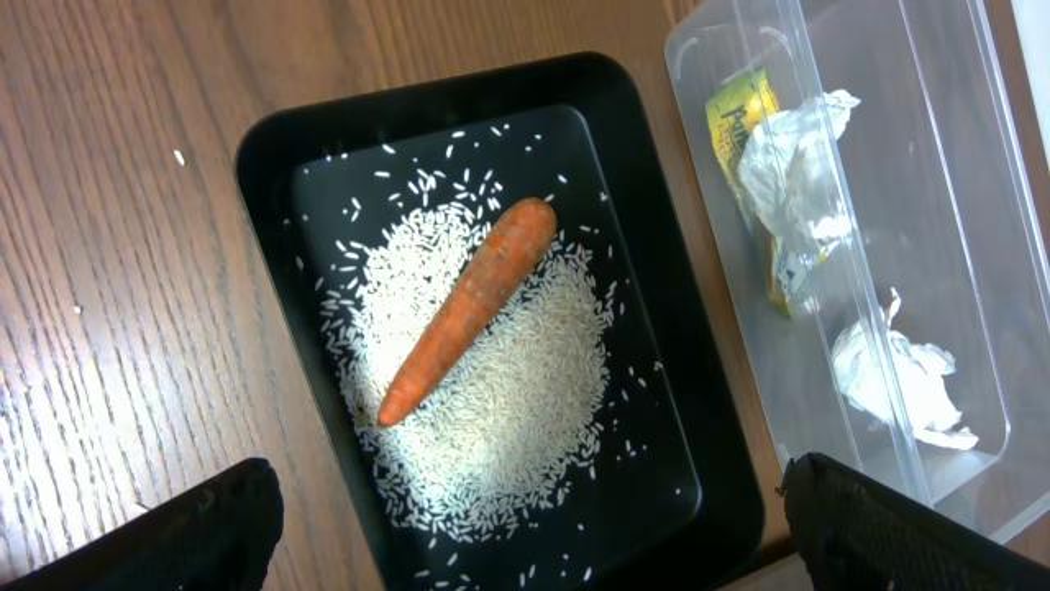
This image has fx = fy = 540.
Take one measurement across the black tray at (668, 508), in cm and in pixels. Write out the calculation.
Real span ≈ 19.2 cm
Edge pixels: (318, 402), (694, 287)
Span in the image = √((694 − 318)² + (402 − 287)²) = 393 px
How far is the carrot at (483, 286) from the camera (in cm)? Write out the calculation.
Real span ≈ 12.8 cm
Edge pixels: (381, 423), (545, 204)
Span in the image = √((545 − 381)² + (423 − 204)²) = 274 px
Depth = focal length × real span ÷ span in the image = 540 × 12.8 ÷ 274 = 25.2 cm
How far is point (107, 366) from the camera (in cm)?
22.0
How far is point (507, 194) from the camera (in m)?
0.28
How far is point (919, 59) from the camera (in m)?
0.30
